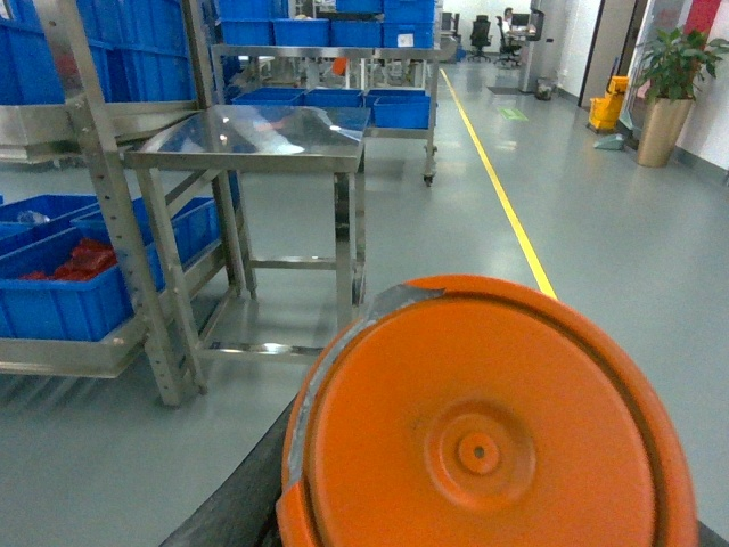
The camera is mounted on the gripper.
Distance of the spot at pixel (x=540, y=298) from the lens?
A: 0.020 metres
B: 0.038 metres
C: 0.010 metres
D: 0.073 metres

D

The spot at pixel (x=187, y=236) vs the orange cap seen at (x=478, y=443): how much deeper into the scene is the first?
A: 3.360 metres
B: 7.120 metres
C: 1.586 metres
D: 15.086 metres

C

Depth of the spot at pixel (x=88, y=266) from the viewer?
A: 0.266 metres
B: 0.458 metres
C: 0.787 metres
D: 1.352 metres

D

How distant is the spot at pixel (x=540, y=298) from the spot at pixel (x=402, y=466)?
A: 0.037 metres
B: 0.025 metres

A

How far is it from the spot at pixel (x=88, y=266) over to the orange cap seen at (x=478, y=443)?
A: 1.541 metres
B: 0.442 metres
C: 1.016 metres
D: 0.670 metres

A

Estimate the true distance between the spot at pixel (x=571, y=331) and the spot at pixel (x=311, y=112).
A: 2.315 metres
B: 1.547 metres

B

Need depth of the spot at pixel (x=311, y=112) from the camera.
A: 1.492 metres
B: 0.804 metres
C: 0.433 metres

A

